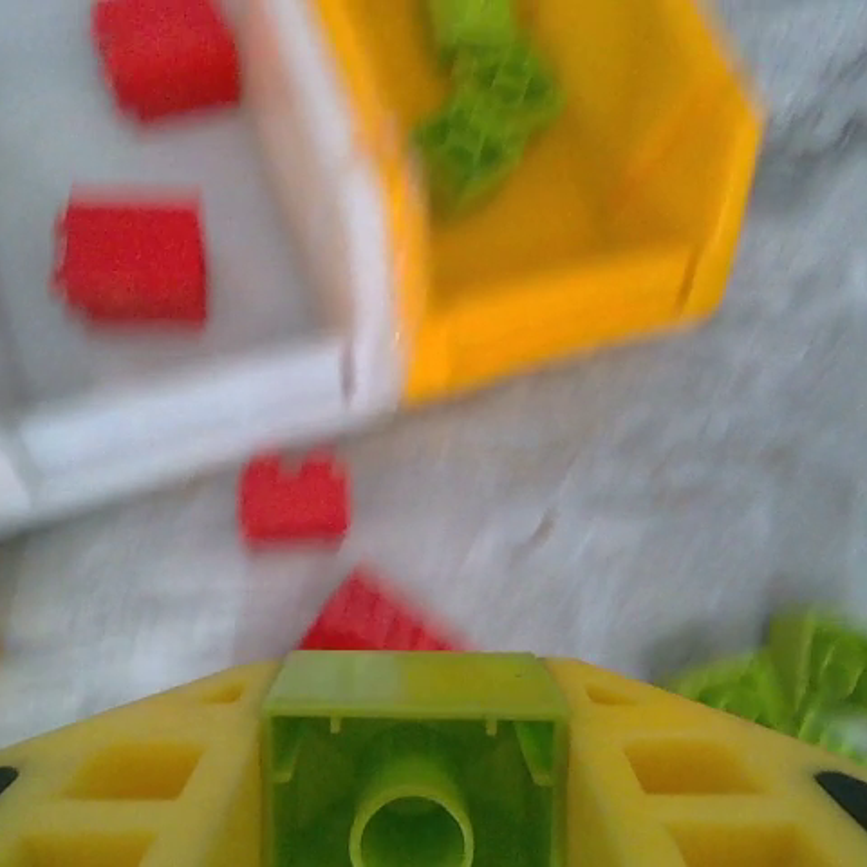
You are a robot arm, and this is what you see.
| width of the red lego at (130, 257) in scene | 42 millimeters |
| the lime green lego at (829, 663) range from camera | 233 millimeters |
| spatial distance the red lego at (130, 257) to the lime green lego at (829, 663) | 259 millimeters |
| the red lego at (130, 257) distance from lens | 210 millimeters |
